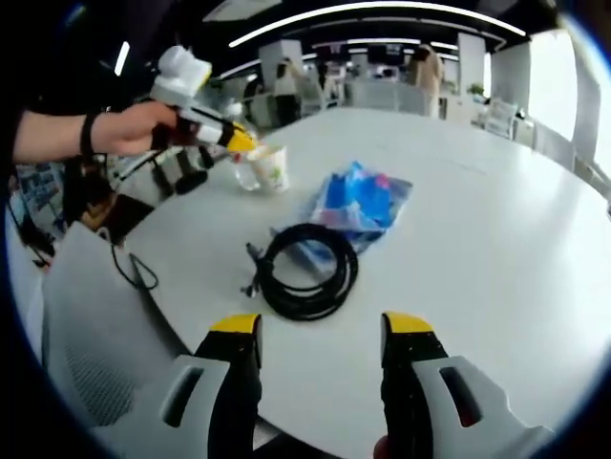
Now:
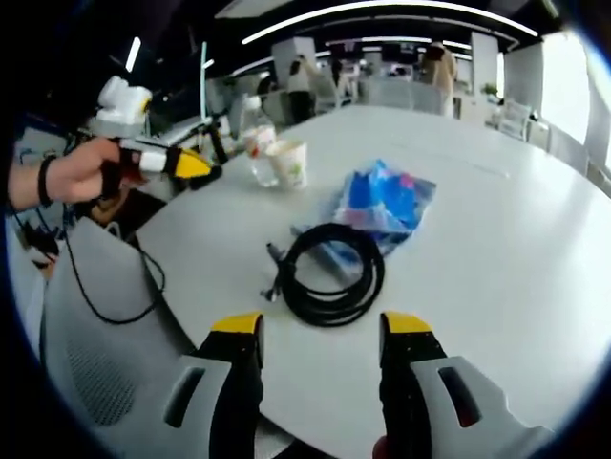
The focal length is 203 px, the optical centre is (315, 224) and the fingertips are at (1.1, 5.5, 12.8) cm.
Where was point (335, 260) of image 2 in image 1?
[310, 258]
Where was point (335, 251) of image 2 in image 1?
[311, 249]
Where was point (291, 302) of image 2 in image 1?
[269, 298]
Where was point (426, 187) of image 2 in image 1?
[402, 187]
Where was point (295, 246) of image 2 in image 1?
[272, 245]
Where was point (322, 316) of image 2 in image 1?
[298, 310]
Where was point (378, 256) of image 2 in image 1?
[351, 254]
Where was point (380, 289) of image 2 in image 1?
[353, 285]
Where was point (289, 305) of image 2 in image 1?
[268, 301]
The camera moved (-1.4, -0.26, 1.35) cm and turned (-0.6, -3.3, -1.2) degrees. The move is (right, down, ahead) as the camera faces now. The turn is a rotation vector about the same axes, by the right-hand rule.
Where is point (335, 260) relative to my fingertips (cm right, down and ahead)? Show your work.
Same point in image 1: (310, 258)
Lens distortion: small
Corrected for the turn = (310, 258) rotated by (0.6, 3.3, 1.2) degrees = (321, 256)
Disparity in x = 321 - 335 = -14 px
Pixels from centre = 321 - 315 = 6 px
Depth = (focal length × move right - pixels from centre × move ahead) / disparity = (203 × (-1.4) - 6 × 1.35) / (-14) = (-284.2 - 8.1) / (-14) = -292.3 / (-14) = 20.9 cm
Right of the camera = (x - centre x) × depth / focal length = (335 - 315) × 20.9 / 203 = 2.1 cm
Down from the camera = (y - centre y) × depth / focal length = (260 - 224) × 20.9 / 203 = 3.7 cm
From the fingertips = (right, down, depth) - fingertips = (2.1, 3.7, 20.9) - (1.1, 5.5, 12.8) = (1.0, -1.8, 8.1) cm
Between the fingers? no
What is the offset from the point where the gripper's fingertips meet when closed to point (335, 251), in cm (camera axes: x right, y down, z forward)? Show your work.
Same point in image 1: (311, 249)
Lens distortion: small
Corrected for the turn = (311, 249) rotated by (0.6, 3.3, 1.2) degrees = (322, 247)
Disparity in x = 322 - 335 = -13 px
Pixels from centre = 322 - 315 = 7 px
Depth = (focal length × move right - pixels from centre × move ahead) / disparity = (203 × (-1.4) - 7 × 1.35) / (-13) = (-284.2 - 9.45) / (-13) = -293.65 / (-13) = 22.6 cm
Right of the camera = (x - centre x) × depth / focal length = (335 - 315) × 22.6 / 203 = 2.2 cm
Down from the camera = (y - centre y) × depth / focal length = (251 - 224) × 22.6 / 203 = 3.0 cm
From the fingertips = (right, down, depth) - fingertips = (2.2, 3.0, 22.6) - (1.1, 5.5, 12.8) = (1.1, -2.5, 9.8) cm
Between the fingers? no
